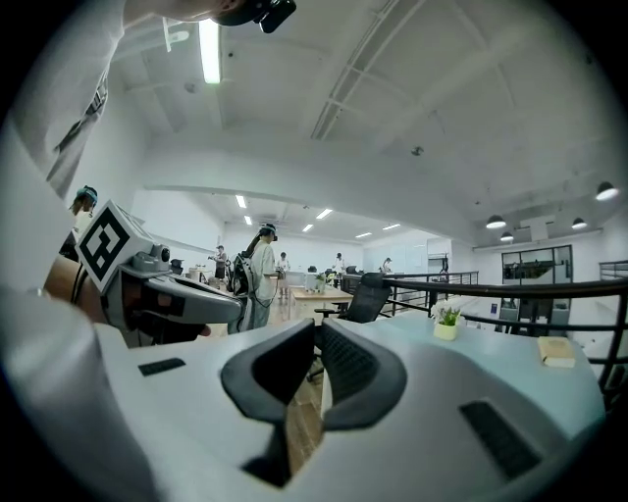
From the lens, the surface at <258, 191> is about two hundred six centimetres away.
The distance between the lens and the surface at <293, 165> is two hundred twenty-two centimetres.
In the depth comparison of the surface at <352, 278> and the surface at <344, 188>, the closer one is the surface at <352, 278>.
